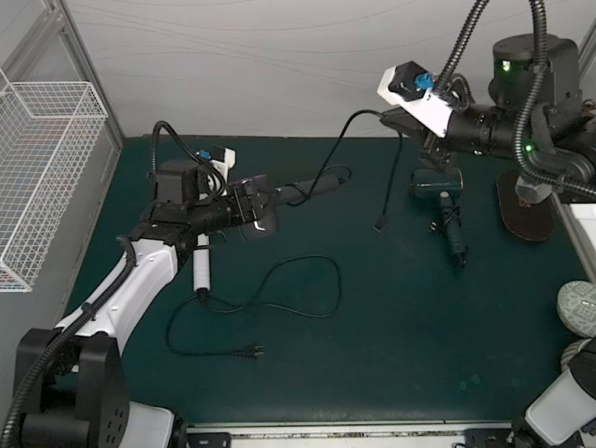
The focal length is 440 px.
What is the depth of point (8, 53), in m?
0.831
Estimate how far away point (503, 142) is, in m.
0.454
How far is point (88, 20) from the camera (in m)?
0.989
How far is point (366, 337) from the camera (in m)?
0.905
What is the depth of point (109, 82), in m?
1.117
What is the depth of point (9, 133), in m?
0.774
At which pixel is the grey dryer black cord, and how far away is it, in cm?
(463, 316), 91.7 cm
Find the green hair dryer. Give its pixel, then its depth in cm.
(460, 244), 99.1 cm
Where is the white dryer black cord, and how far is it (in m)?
(257, 359), 0.856 m
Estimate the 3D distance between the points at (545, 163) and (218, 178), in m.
0.512
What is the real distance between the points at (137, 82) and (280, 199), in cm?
56.9
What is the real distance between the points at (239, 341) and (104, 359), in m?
0.492
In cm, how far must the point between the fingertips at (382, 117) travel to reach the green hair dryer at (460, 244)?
52.1
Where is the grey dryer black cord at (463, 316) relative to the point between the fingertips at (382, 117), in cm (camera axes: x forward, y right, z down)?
33.2, 21.8, 36.4
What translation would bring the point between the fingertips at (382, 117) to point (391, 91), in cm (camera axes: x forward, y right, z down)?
-12.0, -1.0, -1.1
